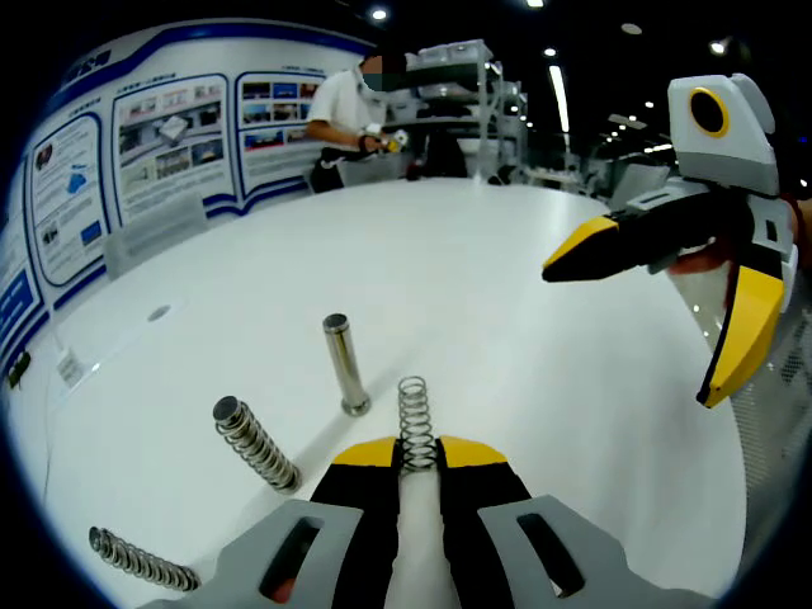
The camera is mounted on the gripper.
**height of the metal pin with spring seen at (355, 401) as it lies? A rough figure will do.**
2 inches.

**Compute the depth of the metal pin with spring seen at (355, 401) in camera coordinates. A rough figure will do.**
5 inches.

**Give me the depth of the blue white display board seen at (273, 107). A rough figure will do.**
60 inches.

